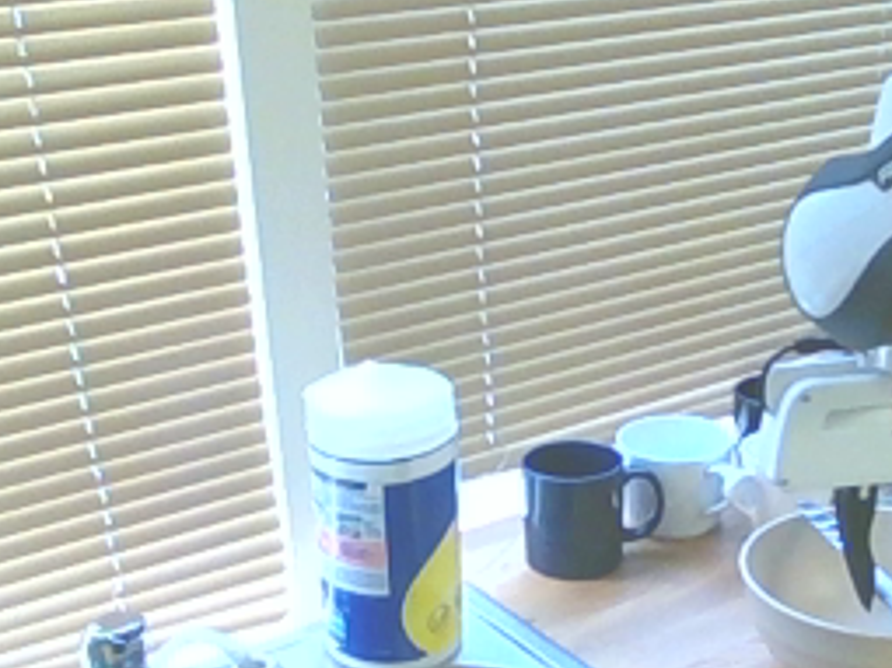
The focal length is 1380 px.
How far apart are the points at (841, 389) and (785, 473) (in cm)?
6.1
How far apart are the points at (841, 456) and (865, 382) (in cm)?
4.9
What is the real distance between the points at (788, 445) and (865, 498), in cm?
7.1
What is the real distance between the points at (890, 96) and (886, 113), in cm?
1.0
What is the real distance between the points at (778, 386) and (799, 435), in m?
0.032
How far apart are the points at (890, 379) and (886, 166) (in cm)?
22.1
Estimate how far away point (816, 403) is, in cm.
83.5
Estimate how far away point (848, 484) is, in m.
0.869
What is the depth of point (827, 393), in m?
0.833
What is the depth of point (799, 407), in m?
0.835
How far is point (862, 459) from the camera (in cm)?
85.5
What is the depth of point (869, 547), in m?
0.889
